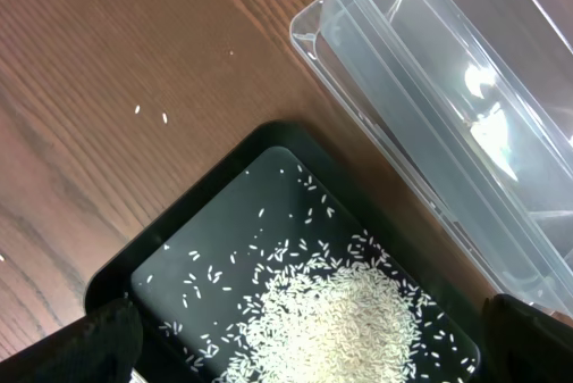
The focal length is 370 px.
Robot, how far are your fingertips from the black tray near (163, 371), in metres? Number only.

0.22

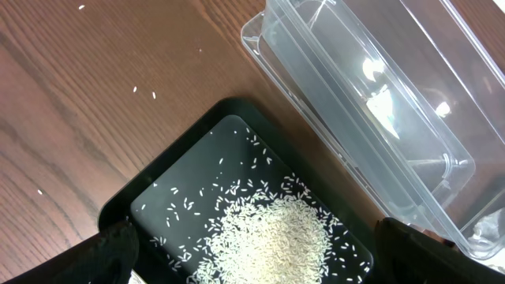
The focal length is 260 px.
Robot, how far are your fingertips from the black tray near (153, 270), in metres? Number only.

0.22

